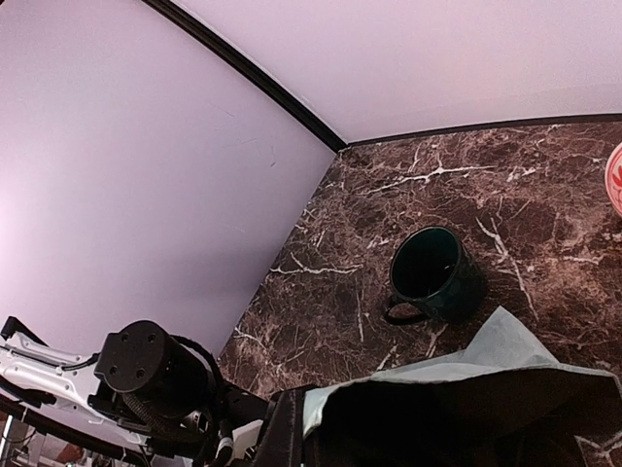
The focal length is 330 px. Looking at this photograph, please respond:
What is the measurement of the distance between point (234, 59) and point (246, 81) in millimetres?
63

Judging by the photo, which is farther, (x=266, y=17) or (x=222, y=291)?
(x=222, y=291)

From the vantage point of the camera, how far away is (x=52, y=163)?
21.91 inches

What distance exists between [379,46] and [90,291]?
74.6 cm

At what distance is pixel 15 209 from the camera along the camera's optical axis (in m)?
0.520

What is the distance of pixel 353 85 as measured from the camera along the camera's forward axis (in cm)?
62.2

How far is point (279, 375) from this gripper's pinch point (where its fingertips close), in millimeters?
486

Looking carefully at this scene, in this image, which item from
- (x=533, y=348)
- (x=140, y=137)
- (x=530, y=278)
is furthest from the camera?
(x=140, y=137)

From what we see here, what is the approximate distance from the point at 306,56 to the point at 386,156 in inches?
10.27

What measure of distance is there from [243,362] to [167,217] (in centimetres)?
35.1

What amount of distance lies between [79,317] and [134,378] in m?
0.581

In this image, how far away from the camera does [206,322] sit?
0.755 metres

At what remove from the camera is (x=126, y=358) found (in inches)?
7.68

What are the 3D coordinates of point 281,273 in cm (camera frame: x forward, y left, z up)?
(72.0, 4.5, -8.6)

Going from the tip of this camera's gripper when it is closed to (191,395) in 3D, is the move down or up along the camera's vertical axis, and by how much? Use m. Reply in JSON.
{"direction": "down", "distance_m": 0.063}

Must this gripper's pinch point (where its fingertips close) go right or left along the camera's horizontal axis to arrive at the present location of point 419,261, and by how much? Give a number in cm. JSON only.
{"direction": "right", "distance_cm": 13.6}

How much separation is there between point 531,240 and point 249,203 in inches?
24.06

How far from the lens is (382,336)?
0.425 m

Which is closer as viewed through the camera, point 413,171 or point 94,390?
point 94,390

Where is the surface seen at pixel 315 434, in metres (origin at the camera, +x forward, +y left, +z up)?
(0.068, -0.003, -0.047)

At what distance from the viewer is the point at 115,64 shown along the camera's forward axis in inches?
23.45

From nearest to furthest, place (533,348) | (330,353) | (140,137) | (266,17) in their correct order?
(533,348) < (330,353) < (266,17) < (140,137)

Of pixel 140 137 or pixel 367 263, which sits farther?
pixel 140 137

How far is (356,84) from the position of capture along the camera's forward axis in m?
0.612

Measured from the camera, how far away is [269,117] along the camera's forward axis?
31.16 inches

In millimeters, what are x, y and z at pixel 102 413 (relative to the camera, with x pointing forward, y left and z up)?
(238, 184, -165)

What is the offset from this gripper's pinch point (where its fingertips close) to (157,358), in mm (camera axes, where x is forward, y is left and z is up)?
(95, 92, -27)
